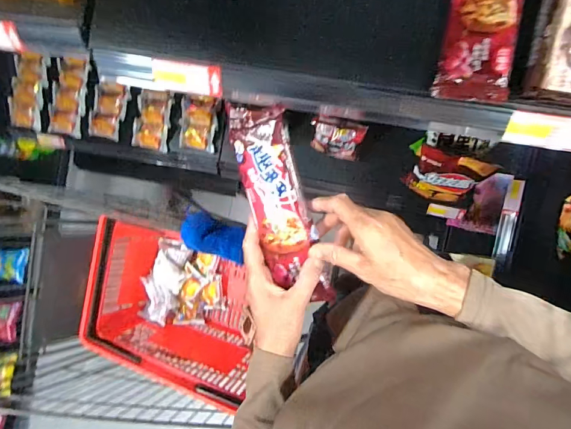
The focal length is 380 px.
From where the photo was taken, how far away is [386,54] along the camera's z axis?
83.1cm

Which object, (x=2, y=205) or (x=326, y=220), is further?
(x=2, y=205)

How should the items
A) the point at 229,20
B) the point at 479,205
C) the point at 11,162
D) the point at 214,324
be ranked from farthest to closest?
the point at 11,162
the point at 479,205
the point at 214,324
the point at 229,20

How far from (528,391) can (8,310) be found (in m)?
1.664

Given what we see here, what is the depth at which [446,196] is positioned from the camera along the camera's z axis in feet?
2.950

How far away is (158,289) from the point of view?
964mm

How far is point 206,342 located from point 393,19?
899mm

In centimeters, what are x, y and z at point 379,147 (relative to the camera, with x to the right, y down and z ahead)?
(25.9, -18.3, 106.0)

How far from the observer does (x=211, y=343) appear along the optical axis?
1.044m

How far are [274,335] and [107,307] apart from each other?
0.652 m

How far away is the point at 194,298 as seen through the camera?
3.284ft

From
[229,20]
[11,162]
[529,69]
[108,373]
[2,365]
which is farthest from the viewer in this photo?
[11,162]

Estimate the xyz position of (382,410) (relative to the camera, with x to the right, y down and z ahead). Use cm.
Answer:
(7.9, 15.9, 31.3)

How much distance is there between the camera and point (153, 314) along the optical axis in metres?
0.968

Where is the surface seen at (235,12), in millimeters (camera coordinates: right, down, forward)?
(-94, -381, 728)

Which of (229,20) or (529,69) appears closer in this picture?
(529,69)

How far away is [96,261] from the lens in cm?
87.8

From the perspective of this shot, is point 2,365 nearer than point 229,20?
No

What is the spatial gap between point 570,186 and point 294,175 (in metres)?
0.862

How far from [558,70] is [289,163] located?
10.87 inches

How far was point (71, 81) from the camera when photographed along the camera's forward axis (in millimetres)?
1090

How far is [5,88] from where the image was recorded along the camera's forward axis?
1.276 m

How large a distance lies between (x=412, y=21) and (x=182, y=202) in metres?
0.822
